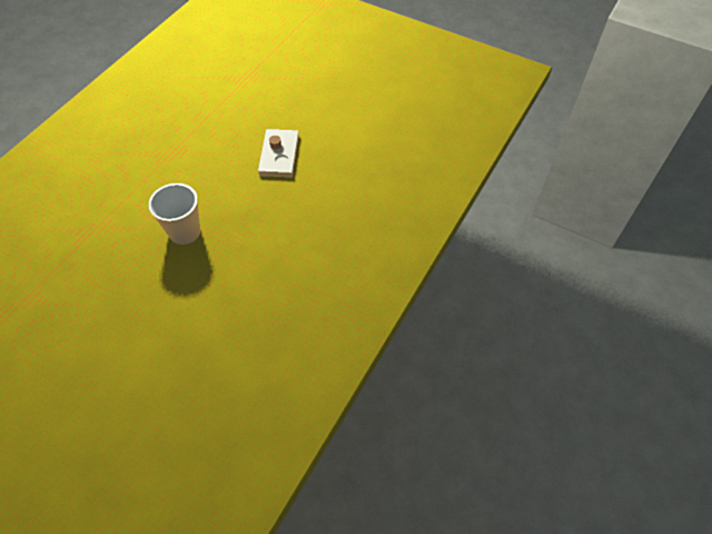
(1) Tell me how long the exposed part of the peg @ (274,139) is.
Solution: approximately 0.6 inches
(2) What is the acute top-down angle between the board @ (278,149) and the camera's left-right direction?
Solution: approximately 87°
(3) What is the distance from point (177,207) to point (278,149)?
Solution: approximately 8.3 inches
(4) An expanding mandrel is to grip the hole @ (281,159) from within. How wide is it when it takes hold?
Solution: approximately 1.0 inches
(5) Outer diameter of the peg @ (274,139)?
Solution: approximately 0.8 inches
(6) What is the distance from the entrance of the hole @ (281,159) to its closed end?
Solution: approximately 0.2 inches
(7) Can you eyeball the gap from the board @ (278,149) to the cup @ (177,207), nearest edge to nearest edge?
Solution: approximately 5.3 inches
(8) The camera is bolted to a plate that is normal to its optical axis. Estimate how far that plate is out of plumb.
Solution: approximately 57°
